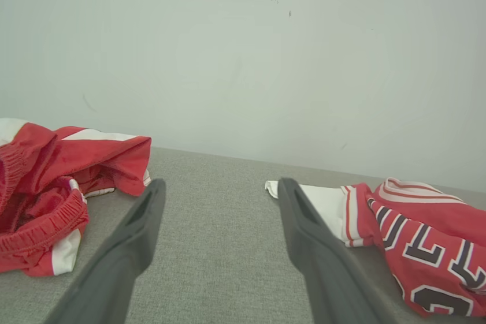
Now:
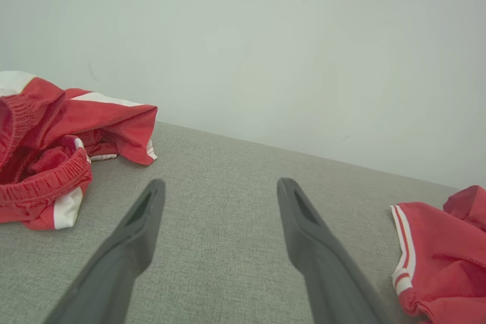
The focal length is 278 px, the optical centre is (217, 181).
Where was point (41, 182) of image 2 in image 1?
[37, 230]
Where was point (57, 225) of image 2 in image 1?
[56, 271]
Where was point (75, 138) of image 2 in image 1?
[70, 180]
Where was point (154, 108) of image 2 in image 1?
[148, 139]
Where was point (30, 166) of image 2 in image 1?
[27, 211]
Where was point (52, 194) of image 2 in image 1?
[48, 240]
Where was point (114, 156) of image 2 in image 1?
[111, 190]
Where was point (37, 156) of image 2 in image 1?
[33, 200]
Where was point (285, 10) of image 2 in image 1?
[271, 27]
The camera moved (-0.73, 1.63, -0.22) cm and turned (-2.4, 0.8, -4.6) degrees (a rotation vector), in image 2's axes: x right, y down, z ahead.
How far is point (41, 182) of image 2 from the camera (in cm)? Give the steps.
In image 1: (37, 230)
Lens distortion: small
With the camera's turn undone = (37, 230) rotated by (2.4, -0.8, 4.6) degrees = (30, 204)
Parallax in y = 204 - 182 = 22 px
Pixels from centre = 204 - 181 = 23 px
Depth = (focal length · move down - pixels from centre · move ahead) / parallax = (278 · 1.63 - 23 · (-0.22)) / 22 = (453.14 - (-5.06)) / 22 = 458.2 / 22 = 20.8 cm
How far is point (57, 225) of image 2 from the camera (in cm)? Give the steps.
In image 1: (56, 271)
Lens distortion: small
With the camera's turn undone = (56, 271) rotated by (2.4, -0.8, 4.6) degrees = (46, 246)
Parallax in y = 246 - 225 = 21 px
Pixels from centre = 246 - 181 = 65 px
Depth = (focal length · move down - pixels from centre · move ahead) / parallax = (278 · 1.63 - 65 · (-0.22)) / 21 = (453.14 - (-14.3)) / 21 = 467.44 / 21 = 22.3 cm
